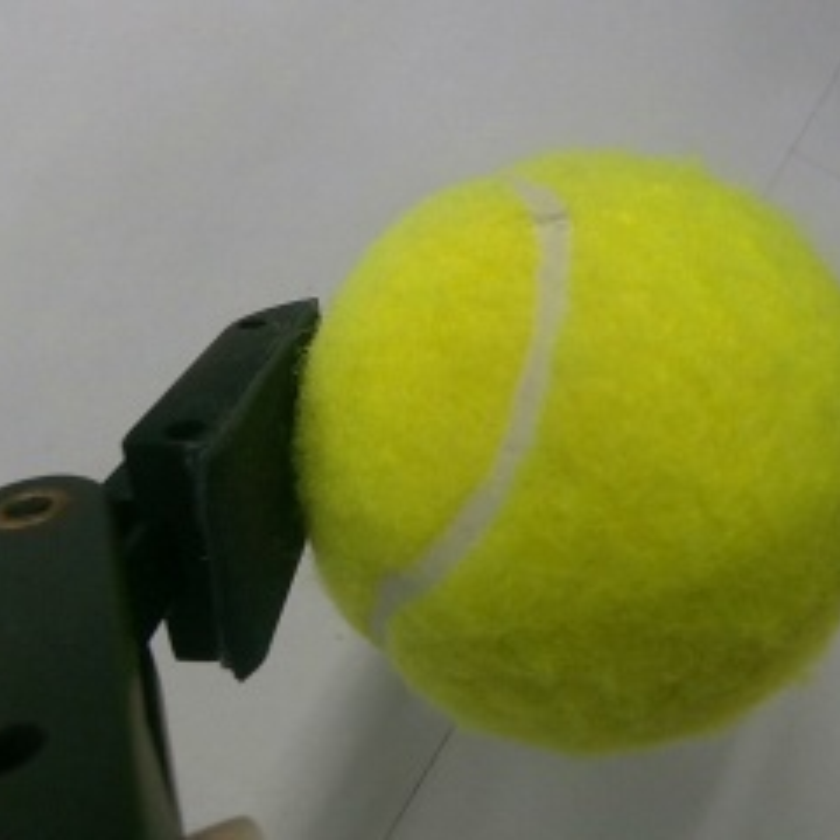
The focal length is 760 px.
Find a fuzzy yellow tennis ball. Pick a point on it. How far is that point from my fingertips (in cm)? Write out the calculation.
Where the fingertips would meet: at (562, 387), depth ≈ 10.8 cm
Fuzzy yellow tennis ball: at (596, 439), depth ≈ 5.3 cm
Forward = object depth − fingertip depth = 5.3 − 10.8 = -5.5 cm
Right of the fingertips ≈ 0.0 cm
Down from the fingertips ≈ 0.6 cm
Total distance = √(forward² + right² + down²) = √((-5.5)² + 0.0² + 0.6²) = 5.5 cm
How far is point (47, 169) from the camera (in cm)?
17.7
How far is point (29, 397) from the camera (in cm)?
15.9
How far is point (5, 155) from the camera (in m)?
0.178
